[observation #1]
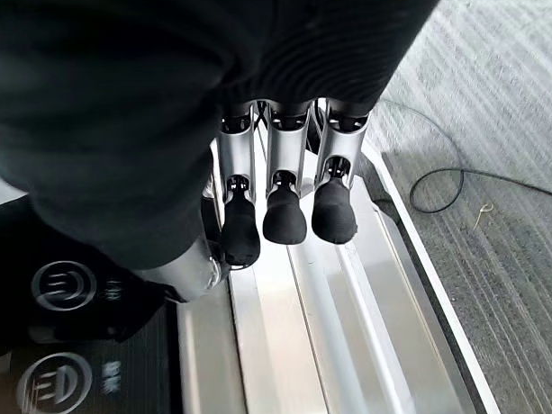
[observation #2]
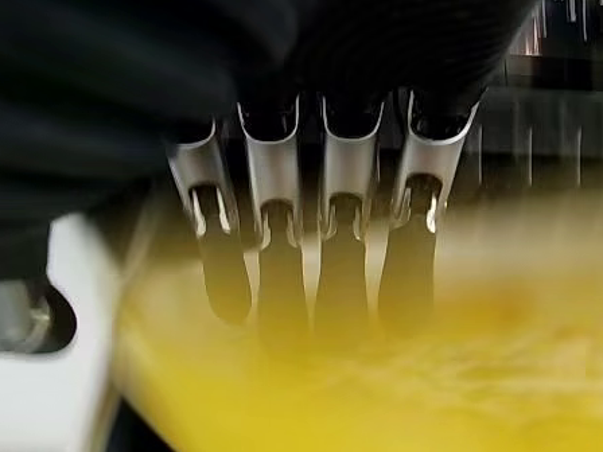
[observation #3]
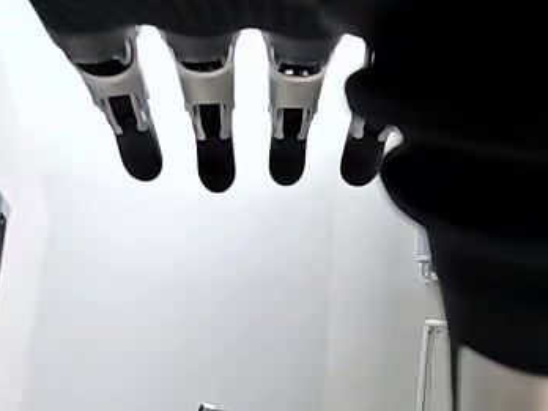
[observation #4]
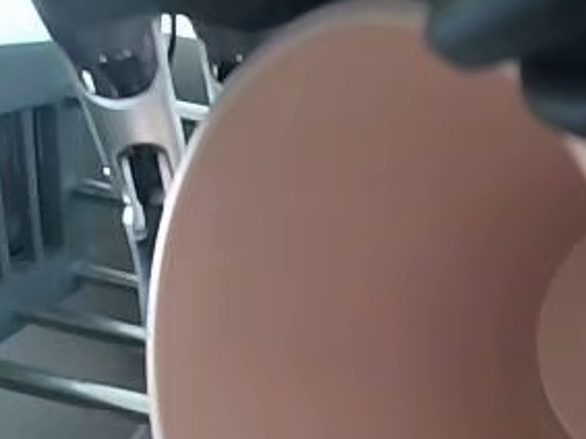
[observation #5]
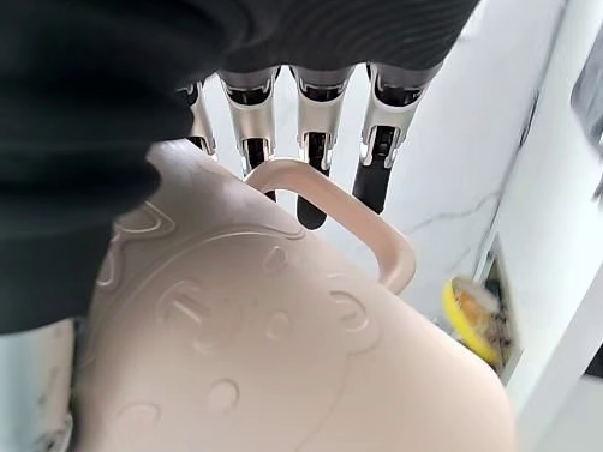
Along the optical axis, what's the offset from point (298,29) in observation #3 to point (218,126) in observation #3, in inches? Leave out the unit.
2
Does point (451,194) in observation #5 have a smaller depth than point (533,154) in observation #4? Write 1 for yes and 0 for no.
0
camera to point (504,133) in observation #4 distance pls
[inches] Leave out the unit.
4
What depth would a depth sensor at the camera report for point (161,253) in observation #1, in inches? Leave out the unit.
3
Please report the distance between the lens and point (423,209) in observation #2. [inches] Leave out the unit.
4
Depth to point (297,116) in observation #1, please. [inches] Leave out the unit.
4
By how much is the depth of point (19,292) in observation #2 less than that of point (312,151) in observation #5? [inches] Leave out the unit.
3
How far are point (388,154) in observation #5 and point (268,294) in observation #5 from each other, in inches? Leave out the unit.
4
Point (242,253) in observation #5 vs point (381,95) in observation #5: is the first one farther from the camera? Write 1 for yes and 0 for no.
0
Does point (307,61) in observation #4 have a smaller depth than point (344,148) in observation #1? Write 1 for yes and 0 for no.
1
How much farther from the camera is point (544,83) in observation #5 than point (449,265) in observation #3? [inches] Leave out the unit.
29
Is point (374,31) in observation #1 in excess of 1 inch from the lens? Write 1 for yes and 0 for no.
1
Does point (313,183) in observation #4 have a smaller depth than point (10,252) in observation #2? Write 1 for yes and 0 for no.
0
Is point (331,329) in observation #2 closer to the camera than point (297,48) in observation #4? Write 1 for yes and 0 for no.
0
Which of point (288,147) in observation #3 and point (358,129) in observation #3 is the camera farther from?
point (288,147) in observation #3
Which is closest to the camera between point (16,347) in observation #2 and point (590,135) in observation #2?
point (16,347) in observation #2
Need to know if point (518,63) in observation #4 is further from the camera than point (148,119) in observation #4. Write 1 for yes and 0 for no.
0
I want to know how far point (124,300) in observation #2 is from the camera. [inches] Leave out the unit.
4
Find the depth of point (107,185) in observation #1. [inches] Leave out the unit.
2
